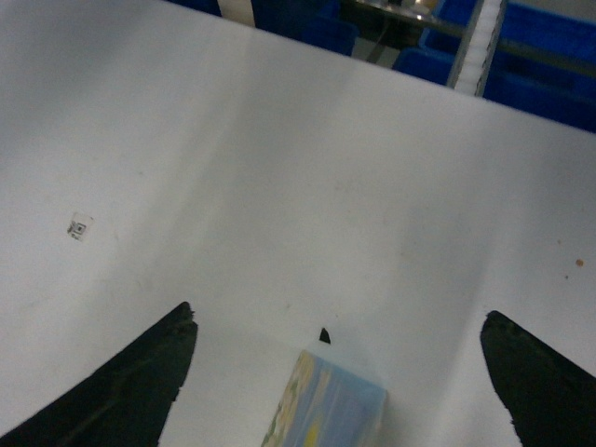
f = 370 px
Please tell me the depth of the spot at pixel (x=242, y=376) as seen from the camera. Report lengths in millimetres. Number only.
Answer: 241
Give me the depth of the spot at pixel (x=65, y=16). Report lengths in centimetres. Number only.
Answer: 35.6
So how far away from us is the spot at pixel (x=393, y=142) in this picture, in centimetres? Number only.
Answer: 29.2
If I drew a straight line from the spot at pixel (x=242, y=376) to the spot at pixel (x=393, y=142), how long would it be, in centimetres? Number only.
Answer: 20.5
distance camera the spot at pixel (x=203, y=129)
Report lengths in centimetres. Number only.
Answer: 30.5
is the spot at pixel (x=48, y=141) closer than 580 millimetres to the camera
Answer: yep
